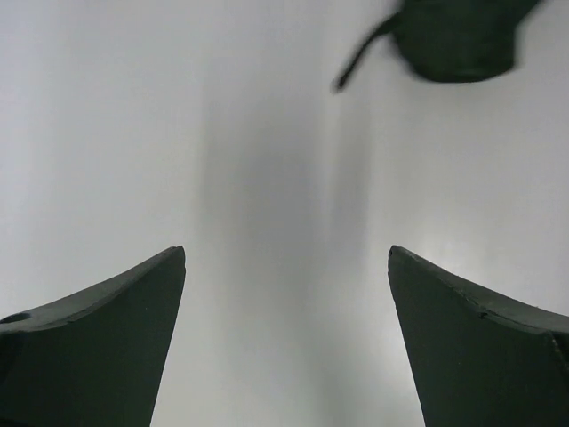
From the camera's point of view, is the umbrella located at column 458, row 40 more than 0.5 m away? Nope.
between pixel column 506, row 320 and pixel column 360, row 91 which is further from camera Pixel column 360, row 91.
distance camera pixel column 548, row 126 Approximately 0.283 m.
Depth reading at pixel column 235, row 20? Approximately 0.349 m.
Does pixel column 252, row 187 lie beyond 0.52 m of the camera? Nope.
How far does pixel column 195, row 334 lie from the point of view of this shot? Approximately 0.345 m.
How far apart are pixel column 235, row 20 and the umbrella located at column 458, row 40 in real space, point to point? Approximately 0.211 m.
